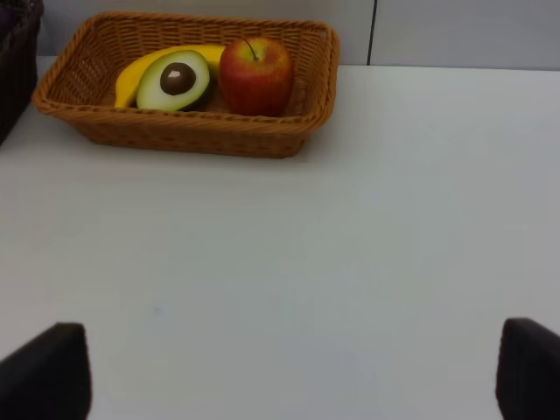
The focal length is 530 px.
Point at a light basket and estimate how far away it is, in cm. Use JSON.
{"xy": [188, 131], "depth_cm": 53.8}
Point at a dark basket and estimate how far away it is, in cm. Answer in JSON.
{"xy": [16, 61], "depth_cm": 55.8}
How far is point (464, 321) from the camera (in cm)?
44.6
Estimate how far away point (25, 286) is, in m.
0.457
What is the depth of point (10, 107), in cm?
57.7
